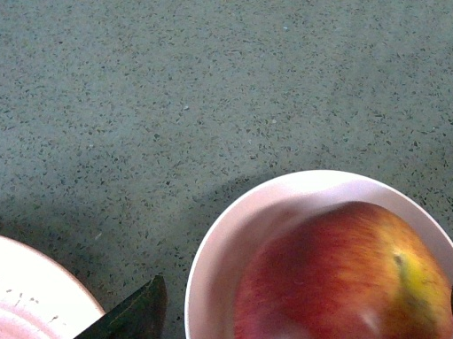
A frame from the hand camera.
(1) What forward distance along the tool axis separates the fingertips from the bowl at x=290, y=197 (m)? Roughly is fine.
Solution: 0.08
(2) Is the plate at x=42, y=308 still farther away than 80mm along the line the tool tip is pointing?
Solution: No.
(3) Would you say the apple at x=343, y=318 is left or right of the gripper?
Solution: right
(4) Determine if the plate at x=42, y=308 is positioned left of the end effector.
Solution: Yes.
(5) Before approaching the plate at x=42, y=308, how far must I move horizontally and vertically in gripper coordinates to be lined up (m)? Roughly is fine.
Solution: left: 0.12; down: 0.05
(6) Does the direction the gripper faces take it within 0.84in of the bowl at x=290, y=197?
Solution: Yes.
